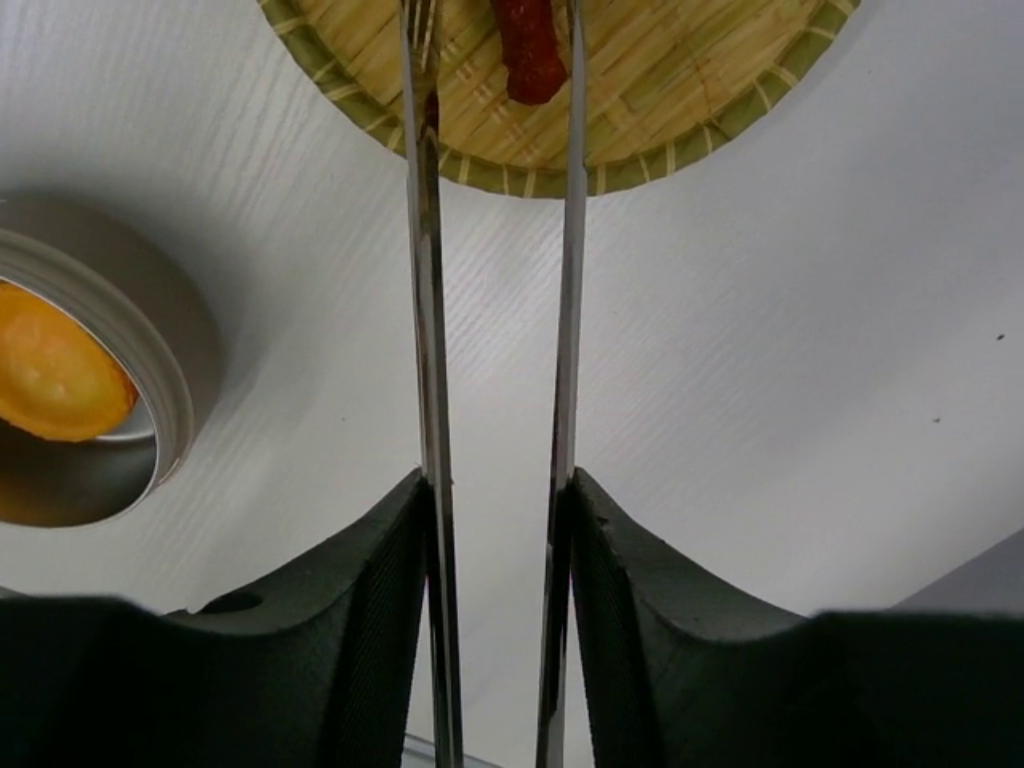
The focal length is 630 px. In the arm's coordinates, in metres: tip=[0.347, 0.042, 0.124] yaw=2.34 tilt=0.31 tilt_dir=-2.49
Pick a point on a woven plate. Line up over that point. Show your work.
Woven plate: at (684, 71)
Where the gripper would land: (489, 292)
Error right in the image ≈ 0.057 m
Error up in the image ≈ 0.078 m
Image right, in the arm's axes = (cos(yaw), sin(yaw)) = (cos(2.34), sin(2.34)) = (-0.696, 0.718)
Image up, in the arm's axes = (-sin(yaw), cos(yaw)) = (-0.718, -0.696)
Move = error right · image right + error up · image up = 0.057 · (-0.696, 0.718) + 0.078 · (-0.718, -0.696) = (-0.096, -0.013) m
New position = tip + move = (0.347, 0.042) + (-0.096, -0.013) = (0.251, 0.029) m
Distance to move = √((-0.096)² + (-0.013)²) = 0.097 m
Lined up before the move (within 0.02 m)? 0.097 ≥ 0.02, so no
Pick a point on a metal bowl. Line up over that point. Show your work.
Metal bowl: at (69, 255)
Where the gripper would land: (489, 292)
Error right in the image ≈ -0.131 m
Error up in the image ≈ 0.027 m
Image right, in the arm's axes = (cos(yaw), sin(yaw)) = (cos(2.34), sin(2.34)) = (-0.696, 0.718)
Image up, in the arm's axes = (-sin(yaw), cos(yaw)) = (-0.718, -0.696)
Move = error right · image right + error up · image up = -0.131 · (-0.696, 0.718) + 0.027 · (-0.718, -0.696) = (0.072, -0.113) m
New position = tip + move = (0.347, 0.042) + (0.072, -0.113) = (0.419, -0.071) m
Distance to move = √(0.072² + (-0.113)²) = 0.134 m
Lined up before the move (within 0.02 m)? 0.134 ≥ 0.02, so no
